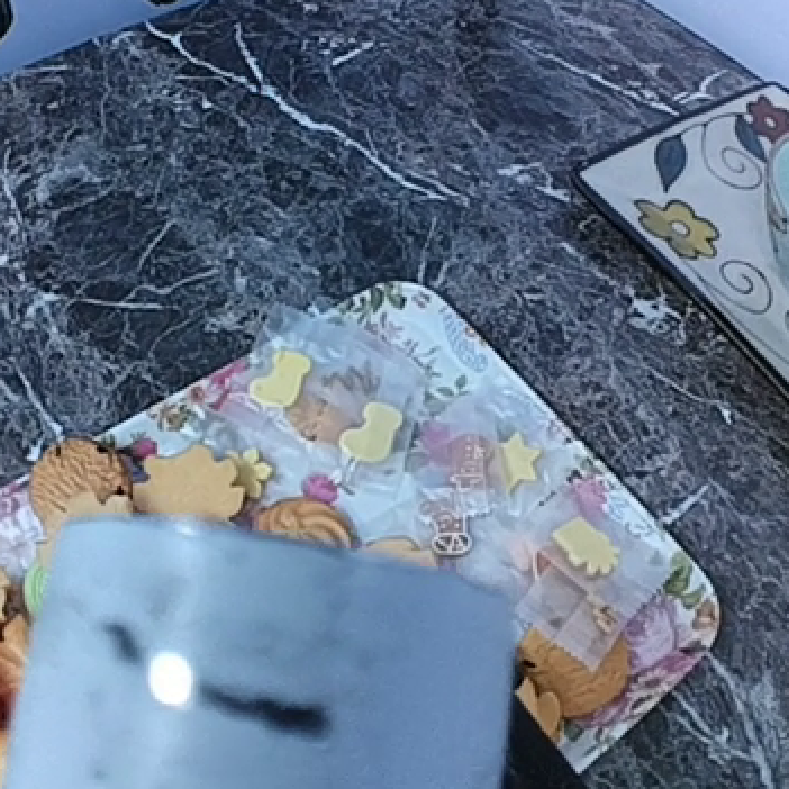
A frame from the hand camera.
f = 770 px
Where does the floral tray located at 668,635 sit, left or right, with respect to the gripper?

right

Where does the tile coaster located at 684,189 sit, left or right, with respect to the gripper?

right

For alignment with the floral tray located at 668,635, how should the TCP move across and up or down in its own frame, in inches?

right: 5.6 inches, down: 5.4 inches

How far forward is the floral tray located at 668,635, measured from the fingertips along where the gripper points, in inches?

4.3 inches

